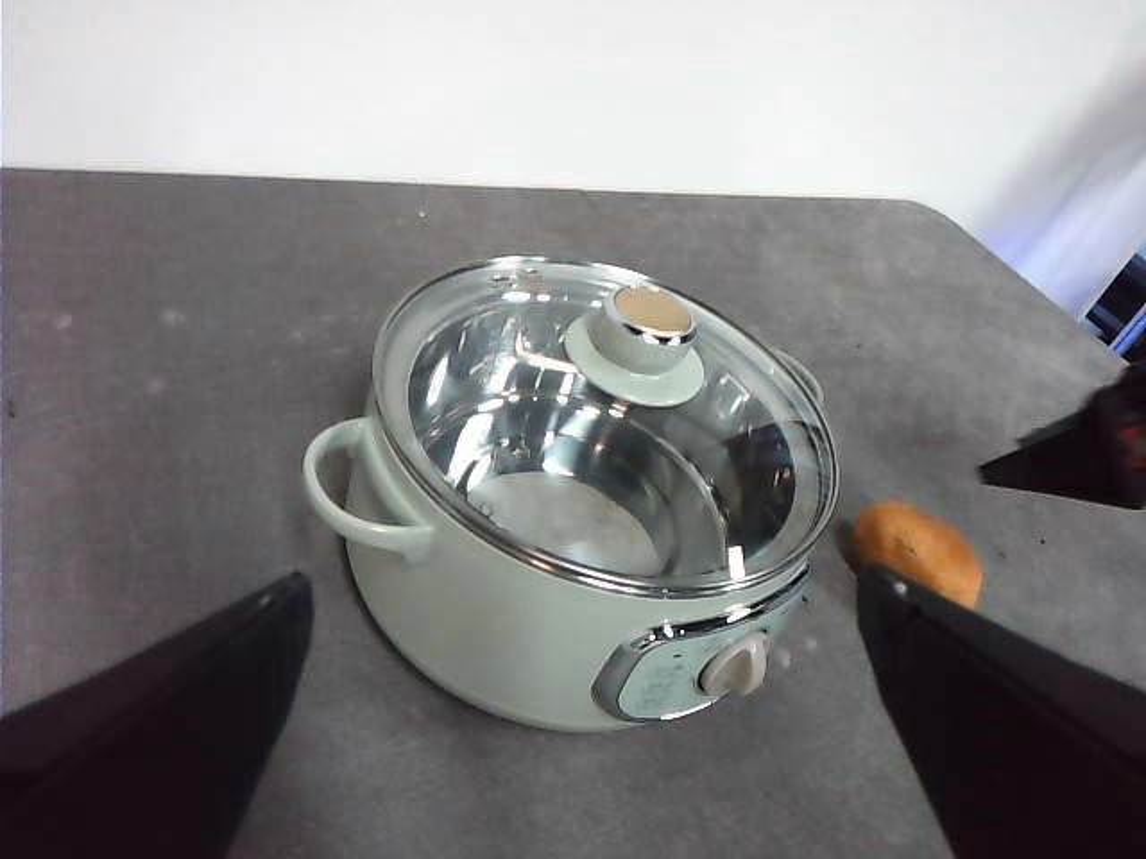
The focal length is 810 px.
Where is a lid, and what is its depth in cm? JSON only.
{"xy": [598, 425], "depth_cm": 51.7}
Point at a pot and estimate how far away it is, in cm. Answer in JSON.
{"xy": [595, 475], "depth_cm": 54.0}
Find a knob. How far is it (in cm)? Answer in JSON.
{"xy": [738, 670], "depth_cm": 36.7}
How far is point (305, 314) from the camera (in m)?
0.607
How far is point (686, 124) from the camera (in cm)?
90.3
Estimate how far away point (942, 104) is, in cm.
105.0
